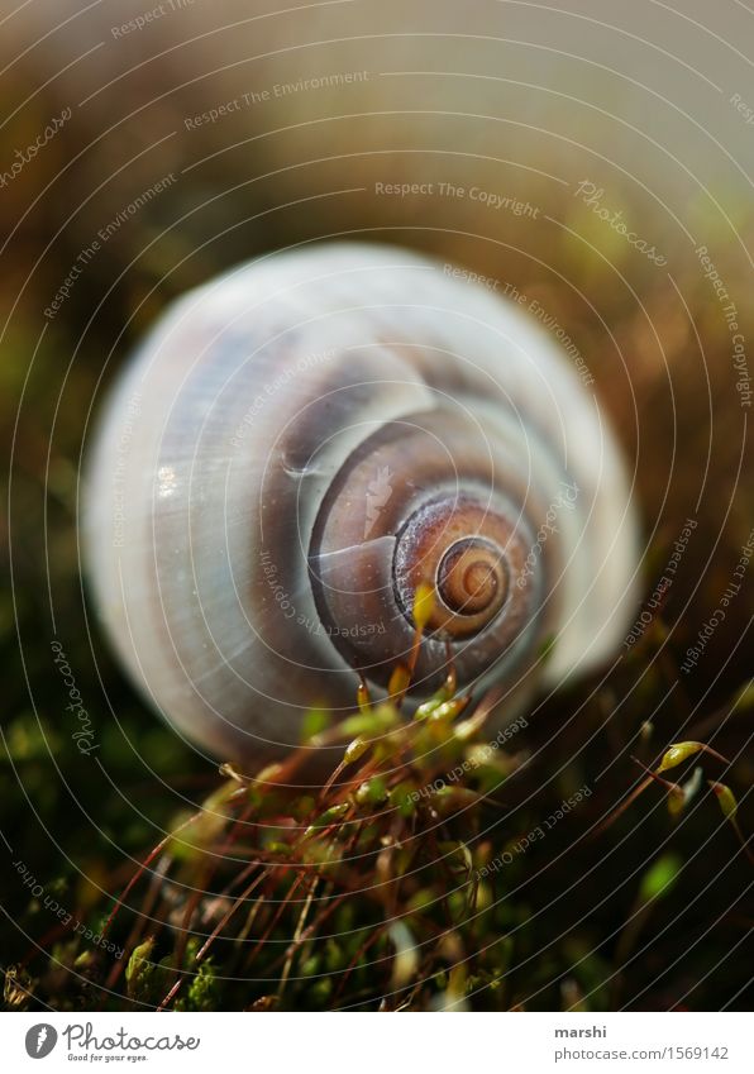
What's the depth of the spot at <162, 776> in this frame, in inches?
3.0 in
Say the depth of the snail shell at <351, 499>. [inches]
2.6 in
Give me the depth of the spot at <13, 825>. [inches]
2.8 in
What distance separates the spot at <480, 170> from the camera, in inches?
3.5 in
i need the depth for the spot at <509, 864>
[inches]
2.8 in
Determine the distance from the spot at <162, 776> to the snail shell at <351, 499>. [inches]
0.8 in
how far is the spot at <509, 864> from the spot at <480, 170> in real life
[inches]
1.6 in
